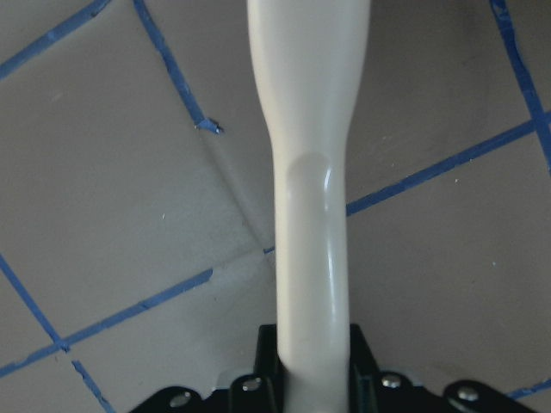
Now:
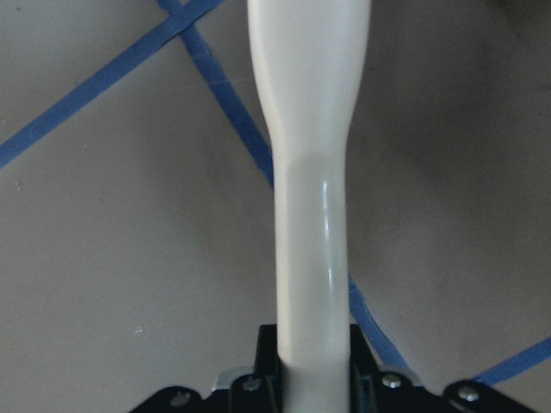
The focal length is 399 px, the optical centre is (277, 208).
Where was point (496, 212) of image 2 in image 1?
out of view
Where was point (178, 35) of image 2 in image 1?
out of view
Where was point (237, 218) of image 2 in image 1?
out of view
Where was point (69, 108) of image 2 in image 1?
out of view
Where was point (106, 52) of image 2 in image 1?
out of view
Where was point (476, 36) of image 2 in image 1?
out of view
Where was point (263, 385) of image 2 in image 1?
on the gripper
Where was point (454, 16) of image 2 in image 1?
out of view
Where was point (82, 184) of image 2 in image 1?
out of view
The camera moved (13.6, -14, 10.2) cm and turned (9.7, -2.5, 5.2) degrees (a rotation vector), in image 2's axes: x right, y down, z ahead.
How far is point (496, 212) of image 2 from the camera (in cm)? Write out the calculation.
In image 1: out of view, so can't triangulate
Estimated depth: about 19.5 cm
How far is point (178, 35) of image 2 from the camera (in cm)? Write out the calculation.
In image 1: out of view, so can't triangulate
Estimated depth: about 20.0 cm
